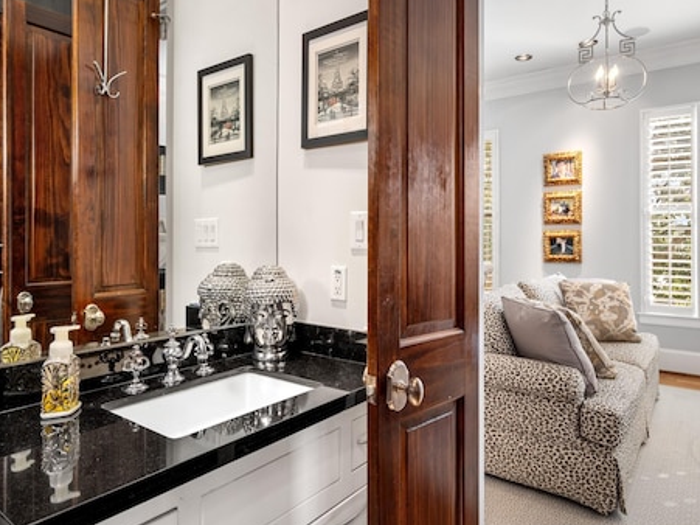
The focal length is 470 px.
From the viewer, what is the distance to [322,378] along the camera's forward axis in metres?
1.45

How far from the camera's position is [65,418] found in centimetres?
114

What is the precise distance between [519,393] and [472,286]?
4.26 feet

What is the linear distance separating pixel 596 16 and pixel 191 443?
13.6 feet

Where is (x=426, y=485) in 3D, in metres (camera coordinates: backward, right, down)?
(-1.11, 0.18, 0.51)

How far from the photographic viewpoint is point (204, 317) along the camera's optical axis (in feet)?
5.48

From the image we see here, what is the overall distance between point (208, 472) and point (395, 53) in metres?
0.92

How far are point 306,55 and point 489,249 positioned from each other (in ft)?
13.9

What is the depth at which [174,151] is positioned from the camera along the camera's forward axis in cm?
164

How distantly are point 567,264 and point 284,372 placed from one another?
4233mm

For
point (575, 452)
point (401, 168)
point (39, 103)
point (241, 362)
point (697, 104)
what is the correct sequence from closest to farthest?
point (401, 168)
point (39, 103)
point (241, 362)
point (575, 452)
point (697, 104)

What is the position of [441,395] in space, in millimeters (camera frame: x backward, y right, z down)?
(-1159, 228, 324)

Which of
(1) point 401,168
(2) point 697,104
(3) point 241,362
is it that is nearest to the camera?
(1) point 401,168

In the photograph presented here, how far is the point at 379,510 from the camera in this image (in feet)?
3.11

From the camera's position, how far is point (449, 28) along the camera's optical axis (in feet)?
3.77

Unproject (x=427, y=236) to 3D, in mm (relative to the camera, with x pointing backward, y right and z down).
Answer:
(-1086, 183, -61)

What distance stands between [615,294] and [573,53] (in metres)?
2.43

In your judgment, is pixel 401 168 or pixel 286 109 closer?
pixel 401 168

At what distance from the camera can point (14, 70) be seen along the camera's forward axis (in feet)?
3.74

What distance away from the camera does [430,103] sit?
3.55ft

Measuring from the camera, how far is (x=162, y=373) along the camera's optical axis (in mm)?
1480

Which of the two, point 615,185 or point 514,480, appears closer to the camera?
point 514,480
